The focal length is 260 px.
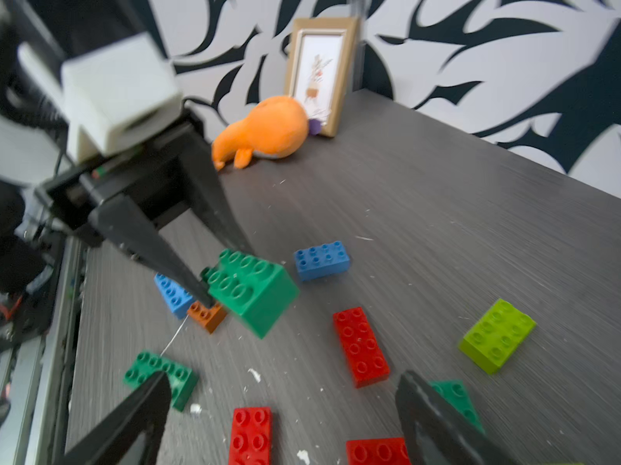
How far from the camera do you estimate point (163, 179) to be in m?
0.159

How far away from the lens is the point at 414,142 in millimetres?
550

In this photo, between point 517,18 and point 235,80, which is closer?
point 517,18

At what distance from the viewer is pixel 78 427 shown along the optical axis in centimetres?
23.3

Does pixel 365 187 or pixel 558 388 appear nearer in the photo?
pixel 558 388

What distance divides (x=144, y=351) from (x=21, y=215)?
9.23 inches

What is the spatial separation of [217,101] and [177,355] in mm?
581

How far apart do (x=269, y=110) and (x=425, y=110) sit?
1.222ft

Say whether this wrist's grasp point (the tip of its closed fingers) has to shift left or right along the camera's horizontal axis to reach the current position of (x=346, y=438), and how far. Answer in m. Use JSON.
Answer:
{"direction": "right", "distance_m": 0.037}

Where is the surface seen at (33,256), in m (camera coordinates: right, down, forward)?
(-0.383, 0.031, 0.326)

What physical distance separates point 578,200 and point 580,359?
0.798ft

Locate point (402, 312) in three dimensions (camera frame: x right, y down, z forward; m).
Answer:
(0.098, 0.082, 0.294)

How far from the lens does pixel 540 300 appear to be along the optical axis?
0.968 ft

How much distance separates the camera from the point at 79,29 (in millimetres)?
81

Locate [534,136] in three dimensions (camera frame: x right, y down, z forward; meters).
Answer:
(0.372, -0.150, 0.474)

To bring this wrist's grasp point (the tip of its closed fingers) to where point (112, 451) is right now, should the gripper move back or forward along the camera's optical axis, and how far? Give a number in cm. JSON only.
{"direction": "back", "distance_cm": 3.9}

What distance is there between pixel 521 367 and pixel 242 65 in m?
0.711

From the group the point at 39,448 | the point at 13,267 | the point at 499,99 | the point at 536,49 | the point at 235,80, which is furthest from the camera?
the point at 235,80

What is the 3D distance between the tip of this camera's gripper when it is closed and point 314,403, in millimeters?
172

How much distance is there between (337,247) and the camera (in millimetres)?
332

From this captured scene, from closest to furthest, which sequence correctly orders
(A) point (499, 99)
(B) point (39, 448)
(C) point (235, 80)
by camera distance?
(B) point (39, 448) < (A) point (499, 99) < (C) point (235, 80)

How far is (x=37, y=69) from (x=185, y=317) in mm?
274

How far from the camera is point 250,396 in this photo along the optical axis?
0.244 metres

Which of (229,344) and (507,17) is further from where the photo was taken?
(507,17)

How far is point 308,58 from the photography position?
0.552 m

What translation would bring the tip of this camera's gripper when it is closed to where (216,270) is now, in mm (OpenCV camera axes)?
(-55, -28, 74)

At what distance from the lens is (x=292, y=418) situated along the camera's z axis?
0.757ft
